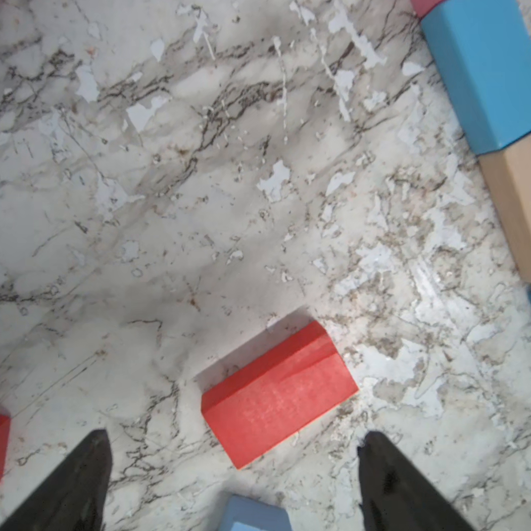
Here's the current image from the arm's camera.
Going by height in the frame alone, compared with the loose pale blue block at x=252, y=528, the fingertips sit higher.
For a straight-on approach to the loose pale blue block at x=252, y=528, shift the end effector 8 mm to the right and 76 mm down.
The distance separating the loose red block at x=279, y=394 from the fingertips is 50 mm.
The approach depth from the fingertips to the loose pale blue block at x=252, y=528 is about 17 mm.
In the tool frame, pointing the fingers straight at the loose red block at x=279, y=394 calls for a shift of 19 mm to the right and 25 mm down.
